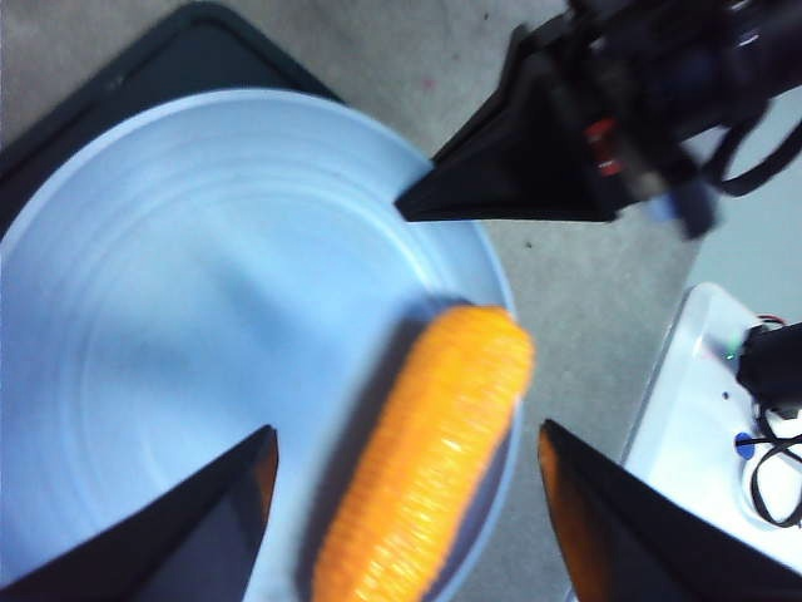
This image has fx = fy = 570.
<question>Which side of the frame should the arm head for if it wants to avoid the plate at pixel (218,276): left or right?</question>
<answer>right</answer>
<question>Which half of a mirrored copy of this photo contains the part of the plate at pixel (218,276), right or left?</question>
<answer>right</answer>
